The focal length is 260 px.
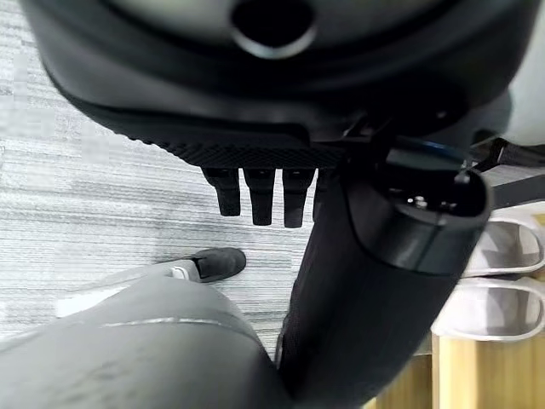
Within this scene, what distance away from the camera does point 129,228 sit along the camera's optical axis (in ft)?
1.64

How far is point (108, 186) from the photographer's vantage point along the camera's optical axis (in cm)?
49.3

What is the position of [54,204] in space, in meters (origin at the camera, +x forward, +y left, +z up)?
(0.471, 0.424, 0.020)

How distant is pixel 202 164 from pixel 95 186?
0.52 meters

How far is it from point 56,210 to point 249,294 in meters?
0.39

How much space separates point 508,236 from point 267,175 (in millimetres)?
361

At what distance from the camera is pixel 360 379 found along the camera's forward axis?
0.07 m

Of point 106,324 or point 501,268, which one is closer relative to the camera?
point 106,324

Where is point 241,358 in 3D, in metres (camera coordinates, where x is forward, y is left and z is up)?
(0.077, 0.013, -0.043)

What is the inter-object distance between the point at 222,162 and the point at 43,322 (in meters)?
0.59

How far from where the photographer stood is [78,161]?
19.04 inches

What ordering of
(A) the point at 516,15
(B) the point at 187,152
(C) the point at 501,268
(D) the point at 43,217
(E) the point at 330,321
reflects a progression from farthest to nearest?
(D) the point at 43,217
(C) the point at 501,268
(B) the point at 187,152
(E) the point at 330,321
(A) the point at 516,15

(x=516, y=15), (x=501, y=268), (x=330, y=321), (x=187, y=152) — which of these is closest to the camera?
(x=516, y=15)

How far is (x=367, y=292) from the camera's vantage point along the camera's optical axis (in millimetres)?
53

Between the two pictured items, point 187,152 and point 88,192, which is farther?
point 88,192

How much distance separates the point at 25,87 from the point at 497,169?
1.13m

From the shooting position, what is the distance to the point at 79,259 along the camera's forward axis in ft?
1.57

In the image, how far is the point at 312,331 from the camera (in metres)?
0.07

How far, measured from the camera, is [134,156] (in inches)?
19.96

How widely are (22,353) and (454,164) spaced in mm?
125

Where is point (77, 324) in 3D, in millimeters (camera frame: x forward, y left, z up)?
(92, 74, -39)

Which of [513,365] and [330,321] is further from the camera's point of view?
[513,365]

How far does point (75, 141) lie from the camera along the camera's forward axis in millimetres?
484
